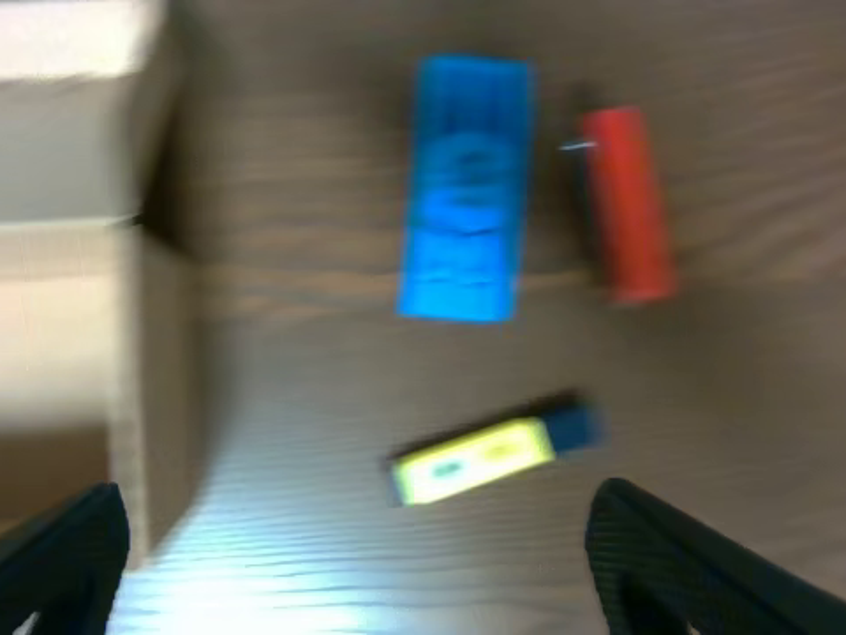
Is the yellow highlighter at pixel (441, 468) beyond where the jaws end up after a 20 centimetres advance along their pointing direction? (Y/N)
N
Is the yellow highlighter left or right of the gripper, and by how much? (Unit: cm)
4.6 centimetres right
